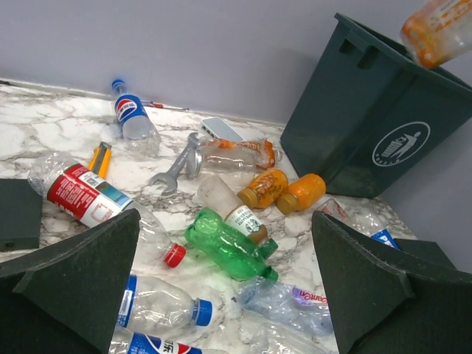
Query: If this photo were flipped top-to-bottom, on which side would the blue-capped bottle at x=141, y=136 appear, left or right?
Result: left
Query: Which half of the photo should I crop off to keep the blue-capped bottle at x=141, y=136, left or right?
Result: right
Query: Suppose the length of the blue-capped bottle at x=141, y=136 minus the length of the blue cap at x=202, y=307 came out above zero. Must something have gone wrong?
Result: no
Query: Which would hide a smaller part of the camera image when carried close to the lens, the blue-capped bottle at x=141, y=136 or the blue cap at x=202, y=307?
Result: the blue cap
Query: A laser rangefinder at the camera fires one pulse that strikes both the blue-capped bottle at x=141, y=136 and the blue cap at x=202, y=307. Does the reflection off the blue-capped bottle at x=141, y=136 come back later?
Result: yes
